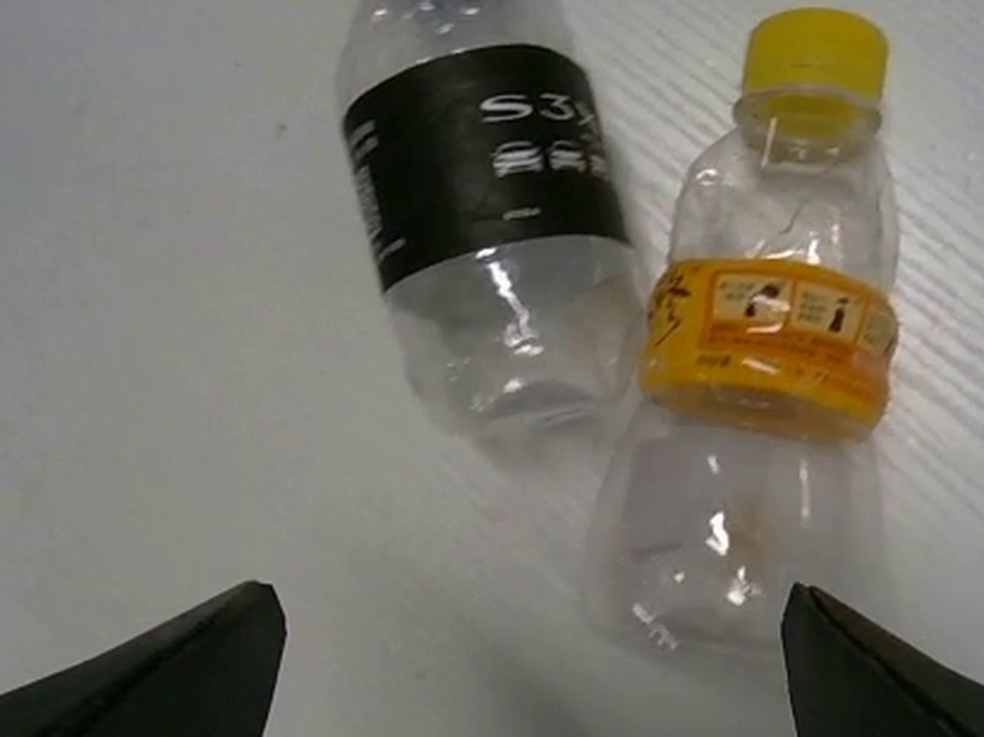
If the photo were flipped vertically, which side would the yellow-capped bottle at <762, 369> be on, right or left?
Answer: right
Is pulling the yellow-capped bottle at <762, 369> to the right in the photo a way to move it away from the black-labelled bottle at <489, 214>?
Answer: yes
